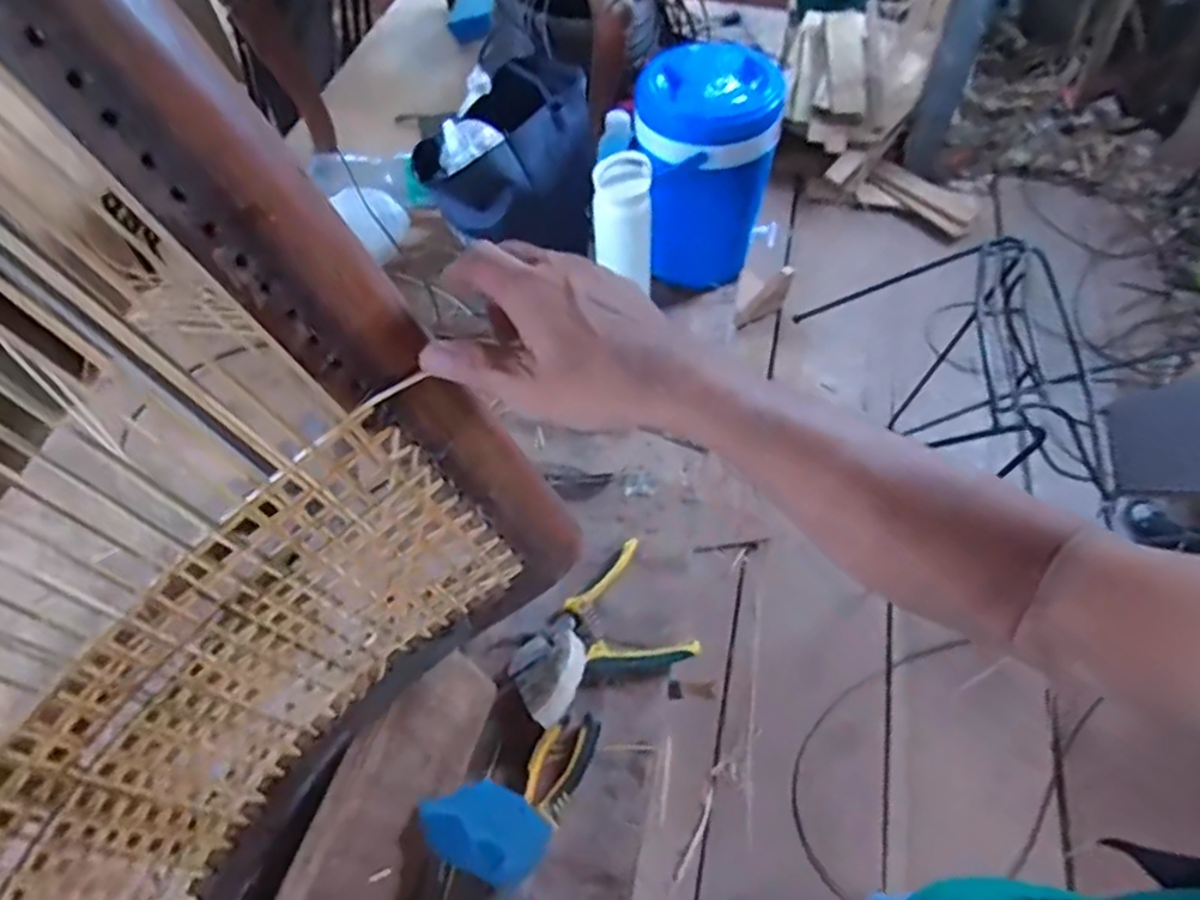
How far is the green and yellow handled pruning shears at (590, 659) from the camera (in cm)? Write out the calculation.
Edge pixels: (544, 728), (695, 639)
Actual size across the line of sight ≈ 17.3 cm
Size in pixels = √((695 − 544)² + (728 − 639)²) = 175 px
Focal length ≈ 730 px
Depth = focal length × actual size ÷ size in pixels = 730 × 17.3 ÷ 175 = 72.2 cm
